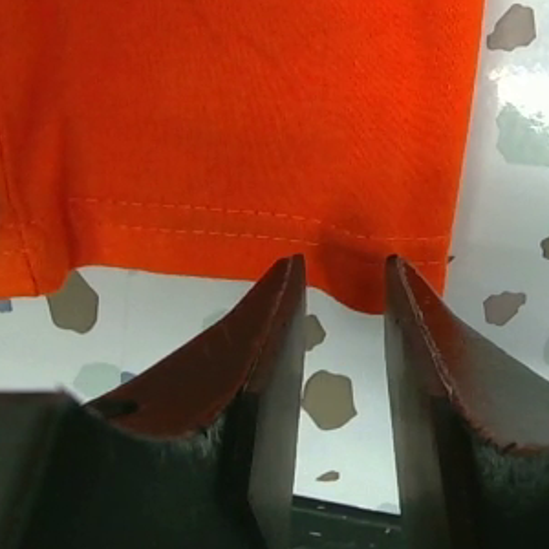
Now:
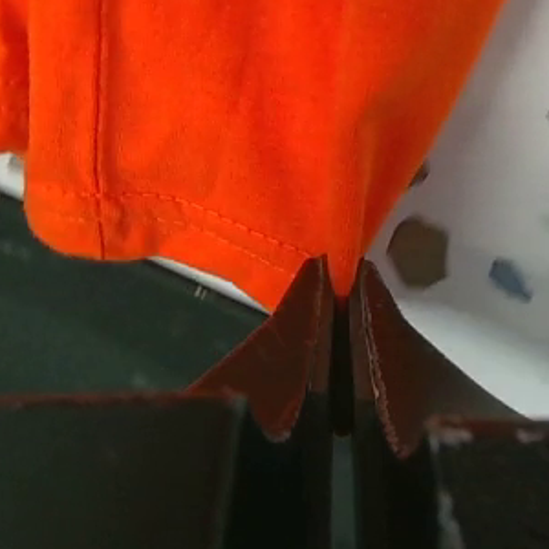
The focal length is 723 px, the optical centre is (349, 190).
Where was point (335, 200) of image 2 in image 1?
hidden
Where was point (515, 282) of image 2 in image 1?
hidden
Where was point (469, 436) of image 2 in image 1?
on the gripper
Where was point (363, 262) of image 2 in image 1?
on the gripper
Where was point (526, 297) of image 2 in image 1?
hidden
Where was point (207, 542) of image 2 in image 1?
on the gripper
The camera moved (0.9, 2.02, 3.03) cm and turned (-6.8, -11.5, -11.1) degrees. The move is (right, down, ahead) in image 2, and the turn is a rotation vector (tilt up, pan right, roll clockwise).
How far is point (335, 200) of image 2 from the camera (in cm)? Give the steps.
Same point in image 1: hidden, so can't triangulate
Depth by eye ~ 14.7 cm
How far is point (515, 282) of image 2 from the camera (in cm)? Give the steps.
Same point in image 1: hidden, so can't triangulate
Depth by eye ~ 15.6 cm
